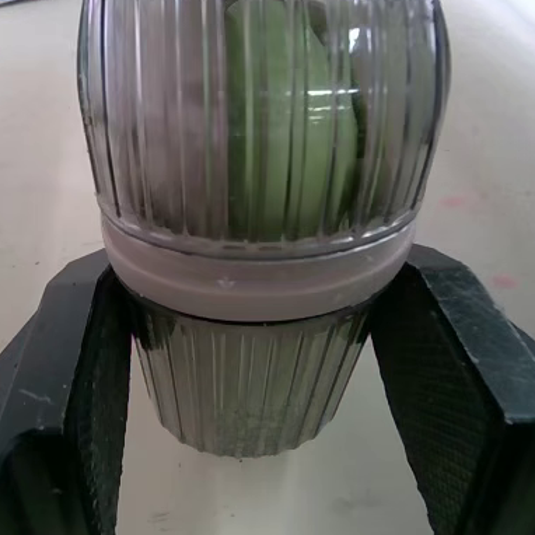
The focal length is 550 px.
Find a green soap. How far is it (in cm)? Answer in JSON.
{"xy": [286, 136], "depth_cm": 5.8}
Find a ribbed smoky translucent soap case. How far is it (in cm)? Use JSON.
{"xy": [227, 122], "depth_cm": 5.8}
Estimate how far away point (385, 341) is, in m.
0.085
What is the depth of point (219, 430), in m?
0.095
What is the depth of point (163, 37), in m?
0.060
